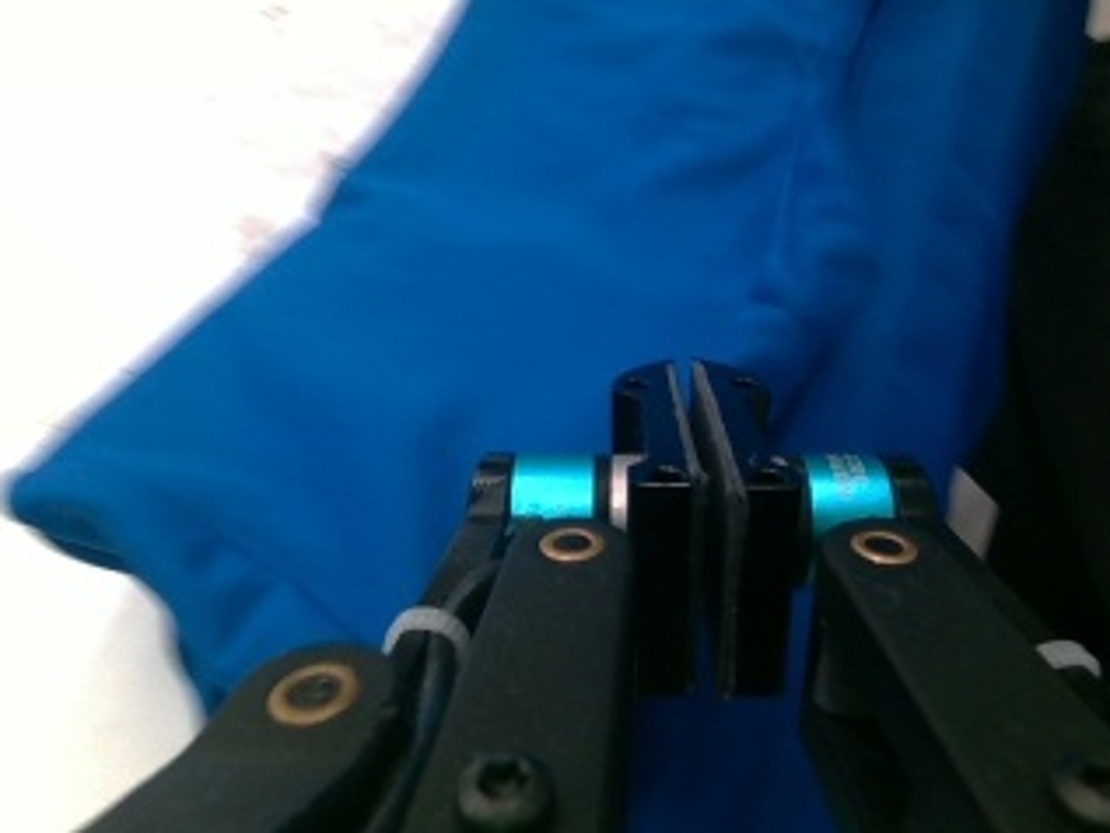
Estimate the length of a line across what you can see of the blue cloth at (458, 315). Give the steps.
True size ≈ 22.2 cm
Opposite edges: (73, 434), (1047, 135)
Size in the image = √((1047 - 73)² + (434 - 135)²) = 1019 px
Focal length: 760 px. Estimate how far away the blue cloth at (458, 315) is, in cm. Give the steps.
Depth = focal length × true size / size in the image = 760 × 22.2 / 1019 = 16.6 cm
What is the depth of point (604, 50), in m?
0.20
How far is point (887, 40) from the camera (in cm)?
17.7
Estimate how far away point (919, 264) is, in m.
0.14
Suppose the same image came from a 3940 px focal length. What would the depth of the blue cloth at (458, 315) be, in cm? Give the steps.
Depth = focal length × true size / size in the image = 3940 × 22.2 / 1019 = 85.8 cm
